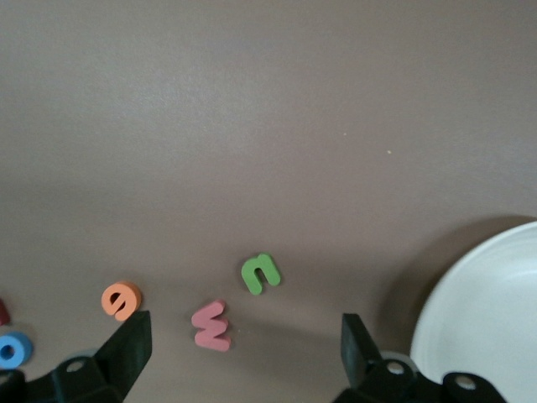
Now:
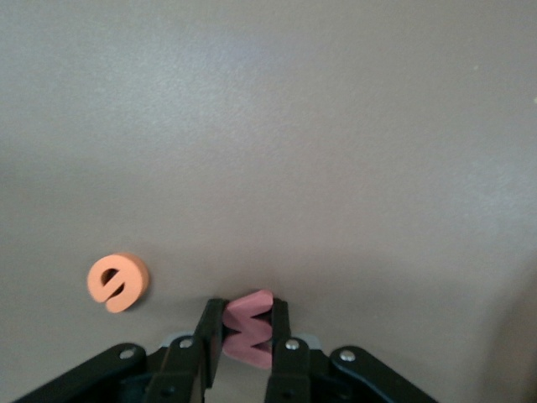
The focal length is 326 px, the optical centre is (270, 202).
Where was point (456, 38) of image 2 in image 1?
[331, 115]
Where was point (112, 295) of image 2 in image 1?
[118, 309]
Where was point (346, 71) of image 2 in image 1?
[257, 146]
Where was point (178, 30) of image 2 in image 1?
[142, 130]
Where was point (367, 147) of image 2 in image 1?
[276, 196]
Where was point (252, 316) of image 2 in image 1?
[211, 318]
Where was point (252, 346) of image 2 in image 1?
[214, 337]
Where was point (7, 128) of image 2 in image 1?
[40, 206]
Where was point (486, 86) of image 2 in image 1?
[355, 145]
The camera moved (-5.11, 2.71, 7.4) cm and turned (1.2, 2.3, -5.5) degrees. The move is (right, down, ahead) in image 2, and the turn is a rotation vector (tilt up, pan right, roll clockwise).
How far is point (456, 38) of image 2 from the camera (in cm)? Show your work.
In image 1: (331, 115)
Lens distortion: small
Corrected for the turn = (331, 115) rotated by (-1.2, -2.3, 5.5) degrees = (325, 128)
Disparity in x = 325 - 456 = -131 px
Pixels from centre = 325 - 270 = 55 px
Depth = (focal length × move right - pixels from centre × move ahead) / disparity = (326 × (-5.11) - 55 × 7.4) / (-131) = (-1665.86 - 407) / (-131) = -2072.86 / (-131) = 15.8 cm
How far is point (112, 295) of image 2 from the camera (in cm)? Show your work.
In image 1: (118, 309)
Lens distortion: small
Corrected for the turn = (118, 309) rotated by (-1.2, -2.3, 5.5) degrees = (90, 303)
Disparity in x = 90 - 112 = -22 px
Pixels from centre = 90 - 270 = -180 px
Depth = (focal length × move right - pixels from centre × move ahead) / disparity = (326 × (-5.11) - (-180) × 7.4) / (-22) = (-1665.86 - (-1332)) / (-22) = -333.86 / (-22) = 15.2 cm
